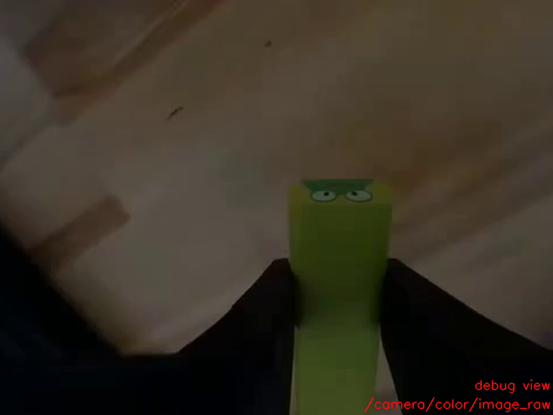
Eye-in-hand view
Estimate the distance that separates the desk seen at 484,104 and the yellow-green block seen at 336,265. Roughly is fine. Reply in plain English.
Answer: They're about 0.07 m apart.
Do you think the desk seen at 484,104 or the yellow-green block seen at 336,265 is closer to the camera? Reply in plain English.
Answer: The yellow-green block is the nearer one.
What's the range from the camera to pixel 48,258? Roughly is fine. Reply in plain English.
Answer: It's roughly 0.17 m from the lens.
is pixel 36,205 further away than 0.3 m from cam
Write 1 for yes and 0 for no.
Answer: 0
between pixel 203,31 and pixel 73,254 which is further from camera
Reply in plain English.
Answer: Pixel 73,254 is further away.
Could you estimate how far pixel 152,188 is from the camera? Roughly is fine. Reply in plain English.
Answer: Approximately 0.15 m.
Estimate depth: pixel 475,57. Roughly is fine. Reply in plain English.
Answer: Maybe 0.11 m.
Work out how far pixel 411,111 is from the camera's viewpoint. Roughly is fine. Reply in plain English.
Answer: Roughly 0.12 m from the viewpoint.
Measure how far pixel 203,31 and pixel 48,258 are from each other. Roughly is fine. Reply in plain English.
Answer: Close to 0.12 m.
